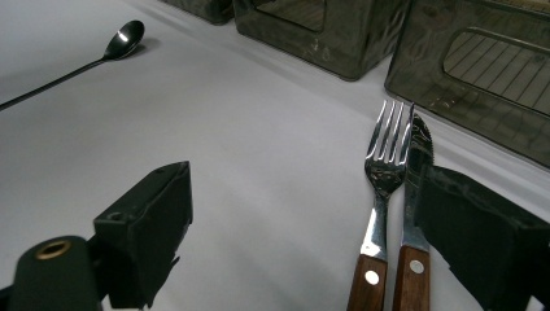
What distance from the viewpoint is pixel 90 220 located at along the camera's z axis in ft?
0.524

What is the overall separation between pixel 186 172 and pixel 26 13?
0.445 metres

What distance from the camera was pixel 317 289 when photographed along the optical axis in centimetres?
13.0

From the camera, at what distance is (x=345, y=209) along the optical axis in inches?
6.14

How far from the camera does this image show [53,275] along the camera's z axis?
51 millimetres

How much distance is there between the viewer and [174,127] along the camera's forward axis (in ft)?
0.681

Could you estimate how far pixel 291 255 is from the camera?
0.141 meters

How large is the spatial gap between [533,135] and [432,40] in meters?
0.080

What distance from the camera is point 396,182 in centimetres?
16.3

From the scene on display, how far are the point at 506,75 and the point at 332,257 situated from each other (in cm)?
21.3

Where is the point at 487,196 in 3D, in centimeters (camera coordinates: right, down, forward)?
(5.3, 1.0, 7.0)

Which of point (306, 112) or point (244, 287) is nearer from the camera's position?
point (244, 287)

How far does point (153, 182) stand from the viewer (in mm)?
77

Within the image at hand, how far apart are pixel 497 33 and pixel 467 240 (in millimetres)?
134

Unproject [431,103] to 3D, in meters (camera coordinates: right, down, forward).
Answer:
(0.109, -0.037, 0.196)

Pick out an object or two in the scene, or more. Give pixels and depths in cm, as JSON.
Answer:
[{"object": "dark long-handled spoon", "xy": [126, 39], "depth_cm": 27.3}, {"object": "matching wooden handle", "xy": [413, 281], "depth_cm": 12.2}, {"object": "brown wooden handle", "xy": [369, 288], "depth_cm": 12.2}]

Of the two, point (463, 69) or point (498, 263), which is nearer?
point (498, 263)
